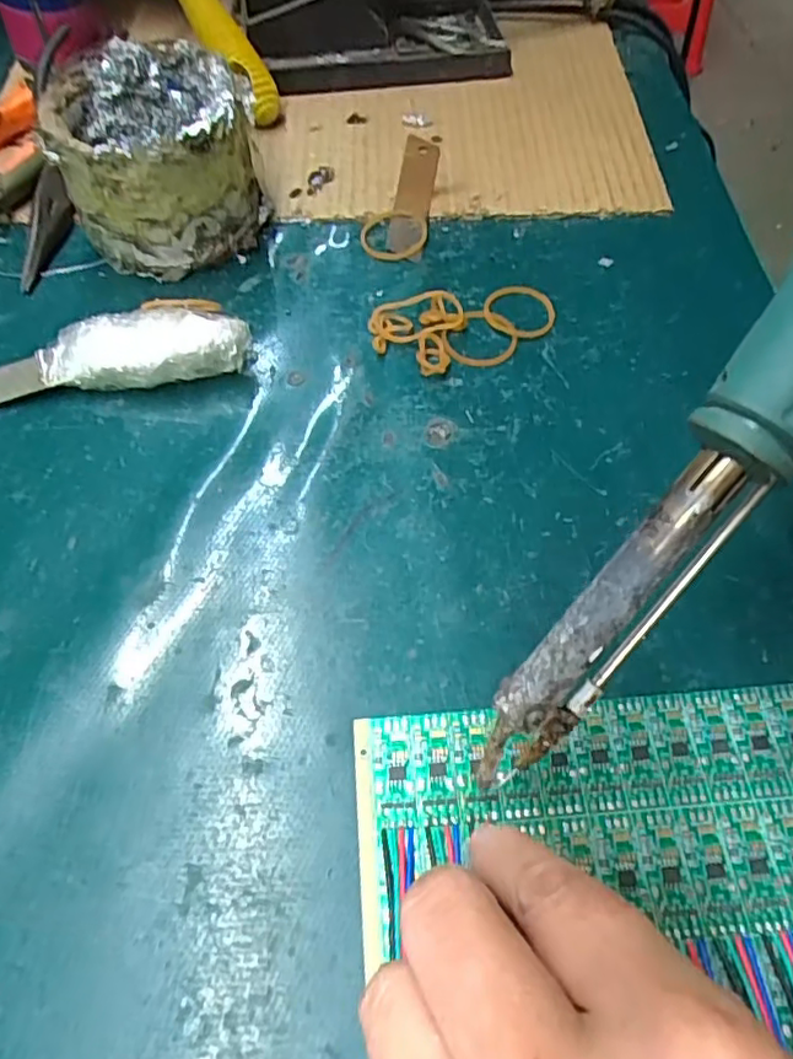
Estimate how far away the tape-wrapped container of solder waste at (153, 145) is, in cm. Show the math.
Edge pixels: (159, 41), (160, 282)
Real size ≈ 10.6 cm
Size in the image = sqrt((160 - 159)^2 + (282 - 41)^2) = 241 px
Focal length ≈ 700 px
Depth = focal length * real size / size in the image = 700 * 10.6 / 241 = 30.8 cm
